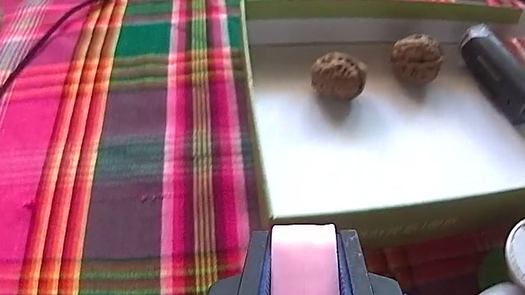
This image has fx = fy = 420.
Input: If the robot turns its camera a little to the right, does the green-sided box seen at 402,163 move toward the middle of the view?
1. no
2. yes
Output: 2
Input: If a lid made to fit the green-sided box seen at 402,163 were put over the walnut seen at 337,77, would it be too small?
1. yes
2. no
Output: 2
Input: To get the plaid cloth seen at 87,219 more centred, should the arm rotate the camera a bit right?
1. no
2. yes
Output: 1
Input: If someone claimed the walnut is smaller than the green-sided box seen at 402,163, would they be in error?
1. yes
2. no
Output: 2
